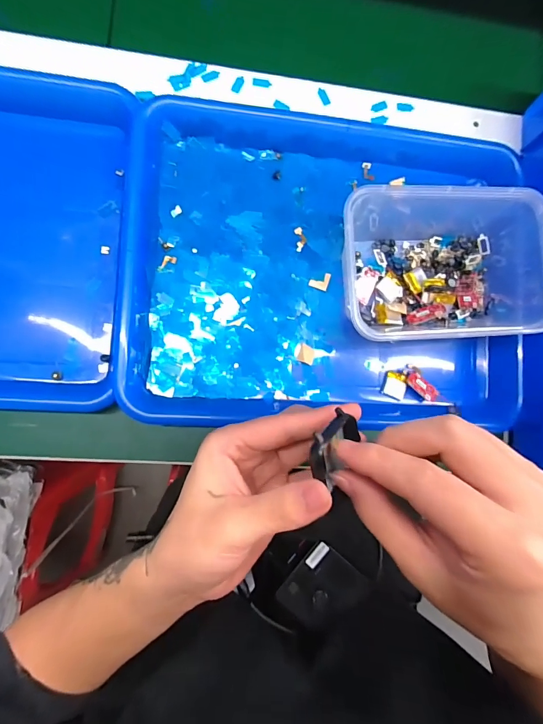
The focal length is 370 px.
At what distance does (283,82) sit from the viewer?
330 mm

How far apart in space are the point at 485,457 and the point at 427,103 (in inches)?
13.62

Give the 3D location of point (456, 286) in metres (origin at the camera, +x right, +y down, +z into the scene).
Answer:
(0.157, -0.064, 0.317)

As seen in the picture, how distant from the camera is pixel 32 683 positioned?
0.26 meters

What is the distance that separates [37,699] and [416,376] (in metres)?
0.36

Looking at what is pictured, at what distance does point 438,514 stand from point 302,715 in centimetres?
22.1

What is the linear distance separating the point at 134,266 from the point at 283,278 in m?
0.12

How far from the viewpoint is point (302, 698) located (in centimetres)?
27.9

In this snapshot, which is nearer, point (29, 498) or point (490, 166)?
point (490, 166)

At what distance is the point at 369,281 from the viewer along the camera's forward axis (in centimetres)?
31.6

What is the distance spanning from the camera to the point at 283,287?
31.0 centimetres

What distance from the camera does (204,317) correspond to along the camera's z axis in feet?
0.98

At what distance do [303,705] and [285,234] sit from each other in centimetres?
36.0

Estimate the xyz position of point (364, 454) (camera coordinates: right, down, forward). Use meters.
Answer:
(0.044, 0.044, 0.178)

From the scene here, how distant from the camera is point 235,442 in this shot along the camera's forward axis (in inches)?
8.38

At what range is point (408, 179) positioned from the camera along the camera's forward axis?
0.34 metres

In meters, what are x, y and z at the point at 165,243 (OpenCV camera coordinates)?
(-0.085, -0.095, 0.298)

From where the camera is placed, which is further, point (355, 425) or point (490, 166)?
point (490, 166)

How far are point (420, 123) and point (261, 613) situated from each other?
480 millimetres

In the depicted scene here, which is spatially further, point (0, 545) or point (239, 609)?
point (0, 545)

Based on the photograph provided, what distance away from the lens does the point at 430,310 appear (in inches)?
12.26

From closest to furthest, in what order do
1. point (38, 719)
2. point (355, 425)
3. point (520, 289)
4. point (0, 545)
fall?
point (355, 425)
point (38, 719)
point (520, 289)
point (0, 545)

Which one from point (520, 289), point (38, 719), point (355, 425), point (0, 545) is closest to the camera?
point (355, 425)
